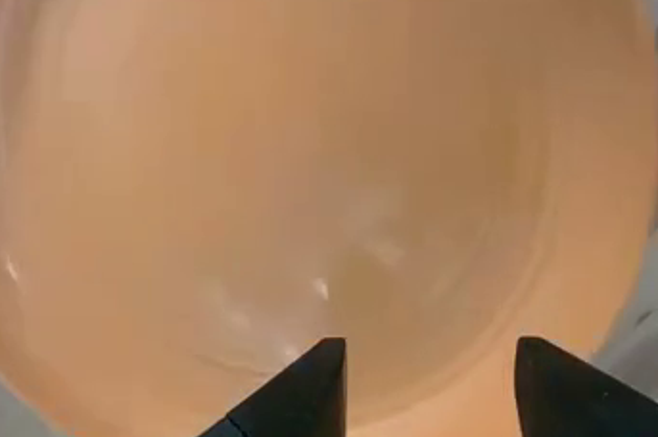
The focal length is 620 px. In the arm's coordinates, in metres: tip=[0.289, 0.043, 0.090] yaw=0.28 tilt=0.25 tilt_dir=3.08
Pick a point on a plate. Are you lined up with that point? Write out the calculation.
Plate: at (261, 179)
Going straight down, the gripper lands at: (486, 245)
Offset right in the picture ≈ -0.078 m
Offset up in the picture ≈ 0.019 m
Picture right, in the arm's axes = (cos(yaw), sin(yaw)) = (cos(0.28), sin(0.28)) = (0.961, 0.276)
Picture up, in the arm's axes = (-sin(yaw), cos(yaw)) = (-0.276, 0.961)
Move = offset right · picture right + offset up · picture up = -0.078 · (0.961, 0.276) + 0.019 · (-0.276, 0.961) = (-0.080, -0.003) m
Target = tip + move = (0.289, 0.043) + (-0.080, -0.003) = (0.209, 0.040) m
Distance to move = √((-0.080)² + (-0.003)²) = 0.080 m
Lined up (within 0.02 m)? 0.080 ≥ 0.02, so no
